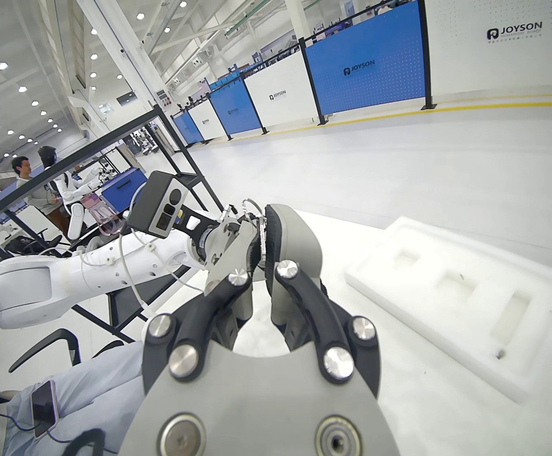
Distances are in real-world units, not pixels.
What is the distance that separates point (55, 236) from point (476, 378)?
4.77 meters

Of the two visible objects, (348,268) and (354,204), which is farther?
(354,204)

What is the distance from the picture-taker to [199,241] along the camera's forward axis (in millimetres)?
309

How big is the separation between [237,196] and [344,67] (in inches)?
97.72

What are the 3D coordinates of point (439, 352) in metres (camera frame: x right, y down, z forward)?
(0.268, 0.207, 0.295)

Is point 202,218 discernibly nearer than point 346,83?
Yes

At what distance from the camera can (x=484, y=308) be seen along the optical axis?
0.941 feet

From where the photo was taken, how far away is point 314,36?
2903 mm

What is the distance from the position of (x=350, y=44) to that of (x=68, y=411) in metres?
4.01

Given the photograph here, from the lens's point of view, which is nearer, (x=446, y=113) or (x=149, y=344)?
(x=149, y=344)

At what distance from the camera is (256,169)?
306.3 centimetres

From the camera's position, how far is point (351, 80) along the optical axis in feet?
9.61

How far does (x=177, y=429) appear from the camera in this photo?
46 mm

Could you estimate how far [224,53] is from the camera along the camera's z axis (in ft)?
17.45

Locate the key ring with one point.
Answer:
[250, 207]

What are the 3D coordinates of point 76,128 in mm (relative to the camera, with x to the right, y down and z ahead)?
(-5486, -2617, 5496)

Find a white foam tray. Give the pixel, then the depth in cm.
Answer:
(448,285), 33.5 cm

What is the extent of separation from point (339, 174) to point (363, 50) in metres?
2.01

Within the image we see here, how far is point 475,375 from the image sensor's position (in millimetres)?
256
